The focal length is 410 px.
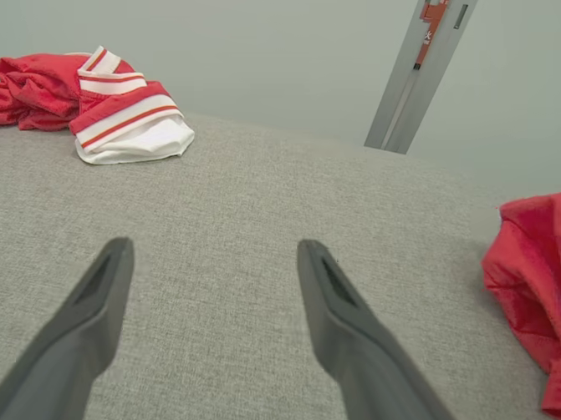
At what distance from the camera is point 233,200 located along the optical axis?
0.31 meters

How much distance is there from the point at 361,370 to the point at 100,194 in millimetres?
257

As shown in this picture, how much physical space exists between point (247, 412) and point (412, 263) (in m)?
0.16

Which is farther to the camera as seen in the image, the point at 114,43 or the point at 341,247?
the point at 114,43

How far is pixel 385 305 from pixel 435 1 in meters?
0.59

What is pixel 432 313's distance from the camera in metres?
0.26

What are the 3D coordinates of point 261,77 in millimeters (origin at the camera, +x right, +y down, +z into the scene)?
(-34, -237, 739)

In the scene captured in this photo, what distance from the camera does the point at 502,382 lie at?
9.02 inches

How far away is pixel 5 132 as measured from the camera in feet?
1.11

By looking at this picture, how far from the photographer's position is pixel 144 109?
329 mm

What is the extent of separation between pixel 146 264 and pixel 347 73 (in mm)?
599

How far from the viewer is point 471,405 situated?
0.702 ft

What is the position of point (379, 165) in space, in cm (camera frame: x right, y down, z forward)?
(9.6, -4.4, 43.1)

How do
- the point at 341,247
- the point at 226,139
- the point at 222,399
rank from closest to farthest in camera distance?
1. the point at 222,399
2. the point at 341,247
3. the point at 226,139

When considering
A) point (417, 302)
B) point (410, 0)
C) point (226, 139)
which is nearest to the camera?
point (417, 302)

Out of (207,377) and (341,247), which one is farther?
(341,247)

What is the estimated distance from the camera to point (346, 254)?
11.28 inches

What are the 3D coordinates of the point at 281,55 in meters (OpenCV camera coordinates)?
(0.001, -0.266, 0.721)

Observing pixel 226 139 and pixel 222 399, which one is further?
pixel 226 139

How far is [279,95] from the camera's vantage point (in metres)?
0.76

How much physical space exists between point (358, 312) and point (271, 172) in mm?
287

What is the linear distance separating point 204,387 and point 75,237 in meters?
0.13

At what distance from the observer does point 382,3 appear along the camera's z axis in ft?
2.23
